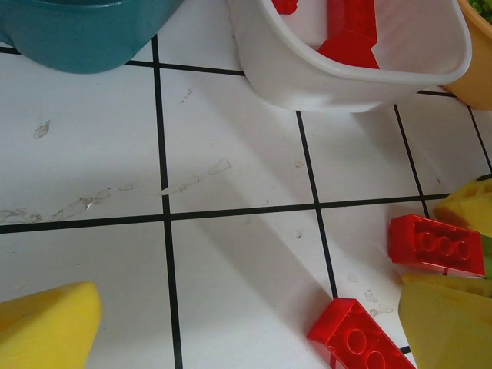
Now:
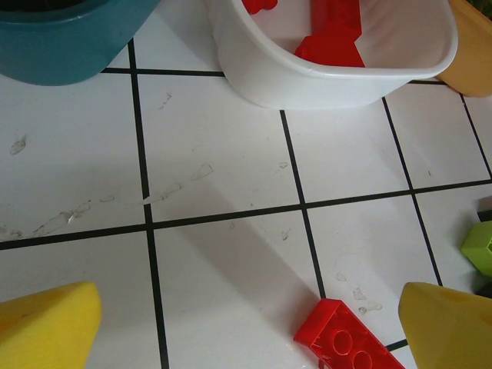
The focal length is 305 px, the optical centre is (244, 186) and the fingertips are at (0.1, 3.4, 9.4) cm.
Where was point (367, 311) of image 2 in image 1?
[378, 314]
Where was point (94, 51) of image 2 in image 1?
[120, 42]
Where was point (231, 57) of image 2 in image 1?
[253, 56]
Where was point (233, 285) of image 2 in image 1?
[248, 281]
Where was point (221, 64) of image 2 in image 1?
[242, 64]
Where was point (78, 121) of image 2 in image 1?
[100, 110]
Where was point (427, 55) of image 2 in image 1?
[441, 64]
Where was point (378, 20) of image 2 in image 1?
[393, 29]
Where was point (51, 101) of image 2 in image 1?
[74, 89]
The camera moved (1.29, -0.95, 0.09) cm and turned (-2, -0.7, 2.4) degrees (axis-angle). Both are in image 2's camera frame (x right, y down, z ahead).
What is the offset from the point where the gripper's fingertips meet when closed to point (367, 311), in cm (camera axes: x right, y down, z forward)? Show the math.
In image 1: (378, 314)
Lens distortion: small
Corrected for the turn = (378, 314) rotated by (2, 0.7, -2.4) degrees = (386, 297)
Shift in x = 386 - 367 = 19 px
Pixels from centre = 386 - 244 = 142 px
Depth = (focal length · move right - pixels from centre · move ahead) / shift = (305 · 1.29 - 142 · 0.09) / 19 = (393.45 - 12.78) / 19 = 380.67 / 19 = 20.0 cm
Right of the camera = (x - centre x) · depth / focal length = (367 - 244) · 20.0 / 305 = 8.1 cm
Down from the camera = (y - centre y) · depth / focal length = (311 - 186) · 20.0 / 305 = 8.2 cm
From the fingertips = (right, down, depth) - fingertips = (8.1, 8.2, 20.0) - (0.1, 3.4, 9.4) = (8.0, 4.8, 10.6) cm
Would closing now pinch that exact spot? no
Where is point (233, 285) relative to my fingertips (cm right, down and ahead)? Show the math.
In image 1: (248, 281)
Lens distortion: small
Corrected for the turn = (248, 281) rotated by (2, 0.7, -2.4) degrees = (255, 269)
Shift in x = 255 - 233 = 22 px
Pixels from centre = 255 - 244 = 11 px
Depth = (focal length · move right - pixels from centre · move ahead) / shift = (305 · 1.29 - 11 · 0.09) / 22 = (393.45 - 0.99) / 22 = 392.46 / 22 = 17.8 cm
Right of the camera = (x - centre x) · depth / focal length = (233 - 244) · 17.8 / 305 = -0.6 cm
Down from the camera = (y - centre y) · depth / focal length = (285 - 186) · 17.8 / 305 = 5.8 cm
From the fingertips = (right, down, depth) - fingertips = (-0.6, 5.8, 17.8) - (0.1, 3.4, 9.4) = (-0.7, 2.4, 8.4) cm
Would closing now pinch that exact spot? no
